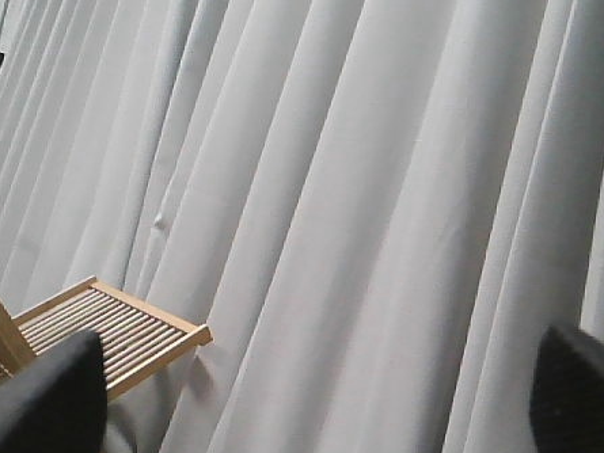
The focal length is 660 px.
Let me know the depth of the point at (232, 149). Answer in a sentence. Answer: The camera sees the point at (232, 149) at a depth of 1088 millimeters.
Compute the depth of the point at (435, 75) in camera coordinates. Answer in a sentence. Answer: Measured from the camera, the point at (435, 75) is 855 millimeters away.
From where this photo was taken, how far away is the point at (285, 206)? Answer in a sentence. Answer: The camera is separated from the point at (285, 206) by 960 millimeters.
